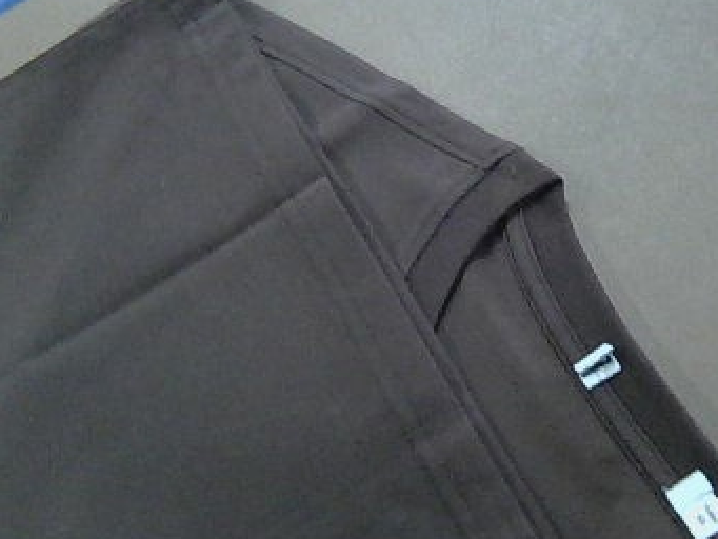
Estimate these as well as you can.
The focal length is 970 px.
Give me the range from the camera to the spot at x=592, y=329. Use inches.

12.2 in

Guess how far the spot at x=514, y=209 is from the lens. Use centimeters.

33.1 cm

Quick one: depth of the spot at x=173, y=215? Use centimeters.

37.1 cm

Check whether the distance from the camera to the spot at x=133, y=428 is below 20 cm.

no

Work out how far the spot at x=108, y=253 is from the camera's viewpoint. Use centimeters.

37.3 cm

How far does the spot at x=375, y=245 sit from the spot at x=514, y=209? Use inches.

2.0 in

